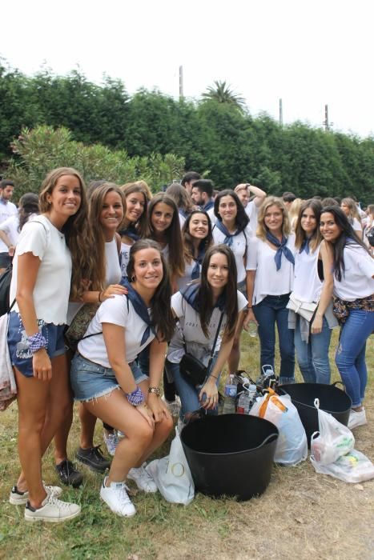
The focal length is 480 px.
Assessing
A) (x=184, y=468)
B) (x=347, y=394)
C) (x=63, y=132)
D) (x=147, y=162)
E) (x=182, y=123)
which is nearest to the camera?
(x=184, y=468)

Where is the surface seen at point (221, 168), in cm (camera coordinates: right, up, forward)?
(119, 387, 1653)

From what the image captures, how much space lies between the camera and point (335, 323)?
152 inches

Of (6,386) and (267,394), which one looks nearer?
(6,386)

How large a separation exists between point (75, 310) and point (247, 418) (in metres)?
1.38

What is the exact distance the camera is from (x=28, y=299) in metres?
2.33

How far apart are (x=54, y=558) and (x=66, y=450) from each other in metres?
1.08

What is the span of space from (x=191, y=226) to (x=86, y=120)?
9.98 m

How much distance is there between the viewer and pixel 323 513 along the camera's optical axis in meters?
2.82

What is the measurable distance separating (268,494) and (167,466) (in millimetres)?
655

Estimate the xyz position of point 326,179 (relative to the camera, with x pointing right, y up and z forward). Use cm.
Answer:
(602, 434, 2064)

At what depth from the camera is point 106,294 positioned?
111 inches

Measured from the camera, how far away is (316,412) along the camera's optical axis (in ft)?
11.0

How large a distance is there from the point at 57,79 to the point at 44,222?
11.2 metres

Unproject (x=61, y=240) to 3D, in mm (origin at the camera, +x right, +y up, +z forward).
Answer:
(-672, 212, 2555)

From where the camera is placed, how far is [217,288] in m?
3.39

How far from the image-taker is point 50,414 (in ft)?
9.20

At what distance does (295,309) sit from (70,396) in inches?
79.2

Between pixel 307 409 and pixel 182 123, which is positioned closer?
pixel 307 409

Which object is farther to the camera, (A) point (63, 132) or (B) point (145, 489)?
(A) point (63, 132)

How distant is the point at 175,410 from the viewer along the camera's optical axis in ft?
13.6

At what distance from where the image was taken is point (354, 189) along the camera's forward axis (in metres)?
22.5

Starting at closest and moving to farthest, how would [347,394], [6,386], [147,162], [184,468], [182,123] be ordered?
[6,386], [184,468], [347,394], [147,162], [182,123]
